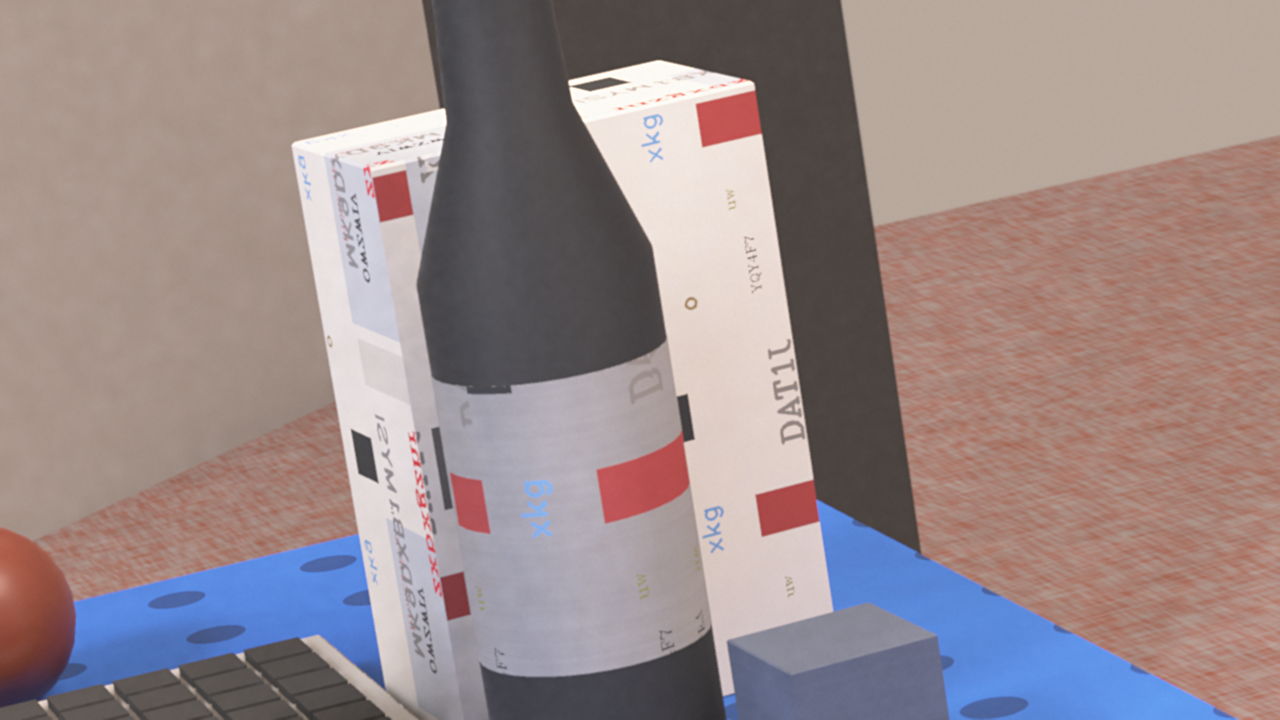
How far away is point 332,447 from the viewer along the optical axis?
211.10 inches

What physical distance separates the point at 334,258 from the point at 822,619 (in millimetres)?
170

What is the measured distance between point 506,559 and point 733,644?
6.1 cm

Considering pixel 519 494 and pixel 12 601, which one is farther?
pixel 12 601

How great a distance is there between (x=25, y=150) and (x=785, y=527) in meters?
3.94

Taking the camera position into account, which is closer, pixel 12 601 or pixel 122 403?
pixel 12 601

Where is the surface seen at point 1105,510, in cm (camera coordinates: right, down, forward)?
(45.3, 14.6, 460.9)

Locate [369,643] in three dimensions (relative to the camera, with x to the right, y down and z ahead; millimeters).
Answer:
(-79, 83, 1380)

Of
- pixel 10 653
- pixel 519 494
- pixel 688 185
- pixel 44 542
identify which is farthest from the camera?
pixel 44 542

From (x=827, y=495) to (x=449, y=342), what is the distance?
2400 mm

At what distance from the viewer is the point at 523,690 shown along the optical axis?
1.18 metres

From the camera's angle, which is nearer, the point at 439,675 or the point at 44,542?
the point at 439,675

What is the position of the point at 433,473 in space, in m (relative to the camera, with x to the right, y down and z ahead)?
(-0.054, 0.029, 1.230)

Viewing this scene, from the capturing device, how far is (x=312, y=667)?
4.273 ft

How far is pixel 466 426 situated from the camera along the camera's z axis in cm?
117.1

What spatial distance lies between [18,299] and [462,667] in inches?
155.24

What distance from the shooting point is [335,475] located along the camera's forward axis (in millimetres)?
5230

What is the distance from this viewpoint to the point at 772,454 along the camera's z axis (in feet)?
4.16

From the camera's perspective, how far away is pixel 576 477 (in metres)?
1.16

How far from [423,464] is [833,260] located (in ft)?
7.58

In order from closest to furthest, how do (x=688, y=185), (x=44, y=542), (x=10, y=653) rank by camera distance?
(x=688, y=185) < (x=10, y=653) < (x=44, y=542)

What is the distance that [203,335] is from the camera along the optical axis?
17.676ft

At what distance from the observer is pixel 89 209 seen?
522.7cm
